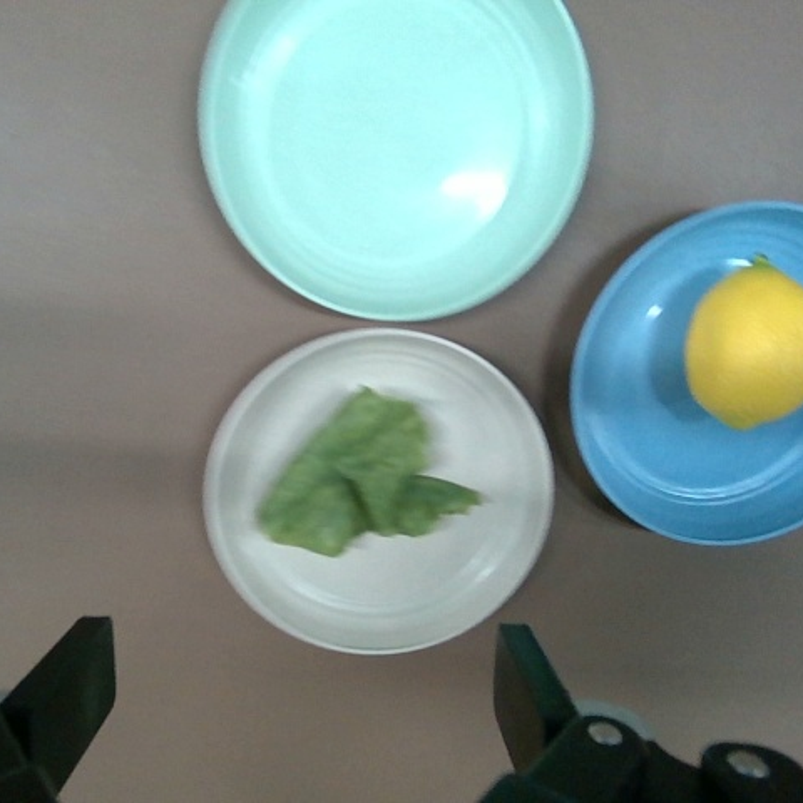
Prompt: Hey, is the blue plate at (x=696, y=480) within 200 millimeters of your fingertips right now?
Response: nope

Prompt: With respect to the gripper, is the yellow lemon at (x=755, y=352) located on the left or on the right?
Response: Should be right.

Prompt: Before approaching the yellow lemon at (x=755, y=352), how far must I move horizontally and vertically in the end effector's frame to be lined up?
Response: It's 8.5 inches right and 3.0 inches up in the gripper's frame.

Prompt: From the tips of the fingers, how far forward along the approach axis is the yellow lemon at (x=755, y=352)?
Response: Approx. 6.6 inches.

